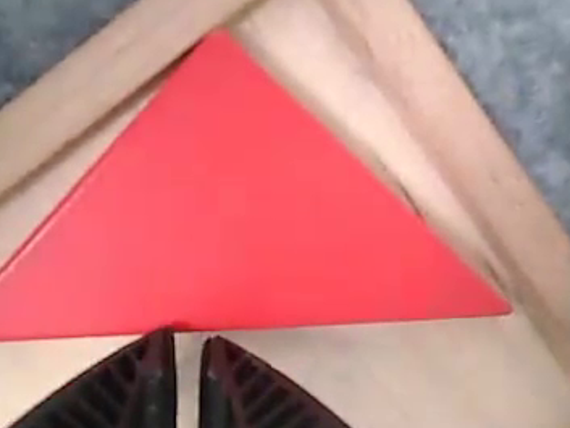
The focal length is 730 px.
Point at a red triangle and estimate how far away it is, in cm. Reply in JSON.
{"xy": [220, 217], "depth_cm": 12.4}
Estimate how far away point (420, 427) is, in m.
0.135
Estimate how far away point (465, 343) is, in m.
0.132
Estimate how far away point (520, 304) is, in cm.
13.1
